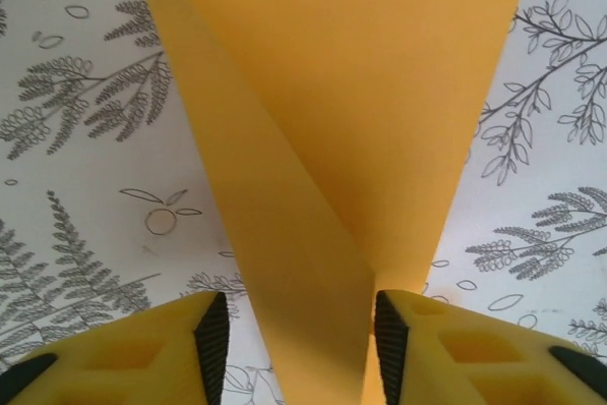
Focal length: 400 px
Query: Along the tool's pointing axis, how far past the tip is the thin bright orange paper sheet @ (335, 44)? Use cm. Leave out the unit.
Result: 3
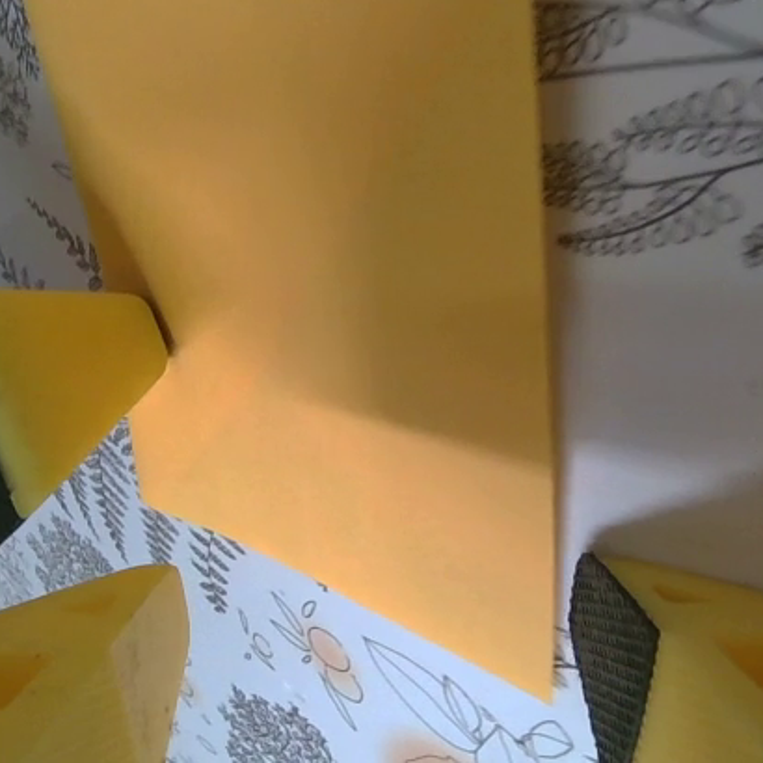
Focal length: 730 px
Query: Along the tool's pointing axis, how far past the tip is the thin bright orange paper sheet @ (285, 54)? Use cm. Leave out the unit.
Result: 3
